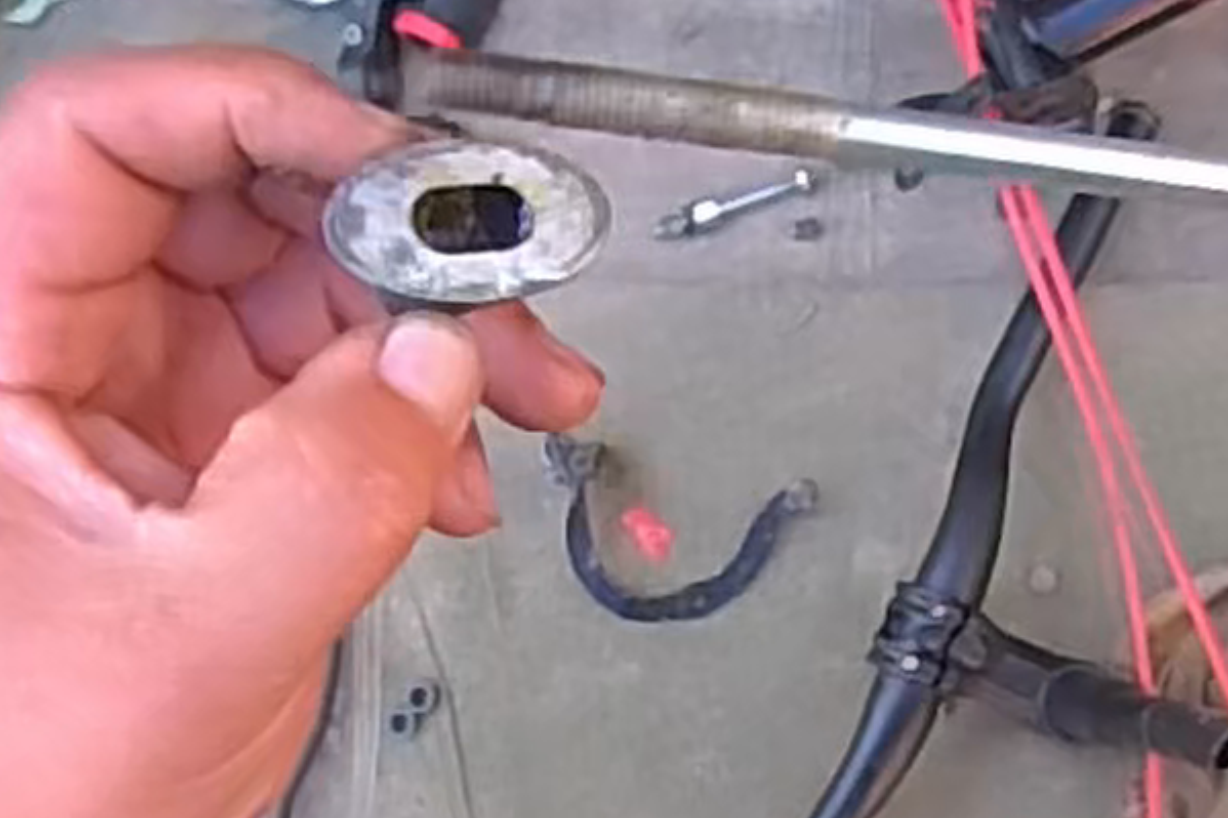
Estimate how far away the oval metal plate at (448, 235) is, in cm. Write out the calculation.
Edges: (322, 218), (607, 234)
Physical span ≈ 3.7 cm
Span in the image = √((607 − 322)² + (234 − 218)²) = 285 px
Focal length ≈ 1630 px
Depth = focal length × physical span / span in the image = 1630 × 3.7 / 285 = 21.2 cm
